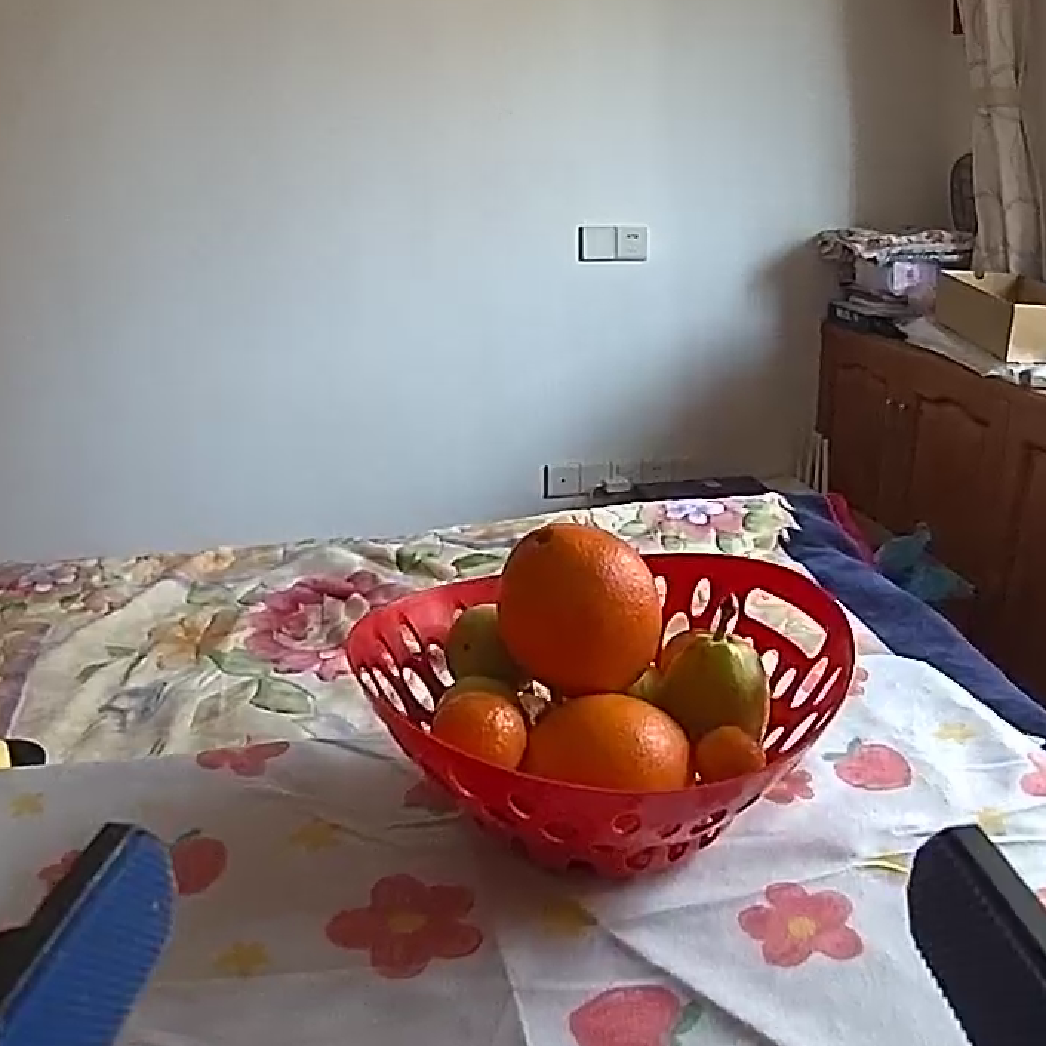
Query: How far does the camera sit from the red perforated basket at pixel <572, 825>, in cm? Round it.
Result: 37 centimetres.
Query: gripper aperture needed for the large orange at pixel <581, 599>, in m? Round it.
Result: 0.08 metres wide.
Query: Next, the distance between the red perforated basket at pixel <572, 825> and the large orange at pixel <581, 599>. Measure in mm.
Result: Roughly 107 millimetres in a straight line.
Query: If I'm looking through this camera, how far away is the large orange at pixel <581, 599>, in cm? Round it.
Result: 42 centimetres.
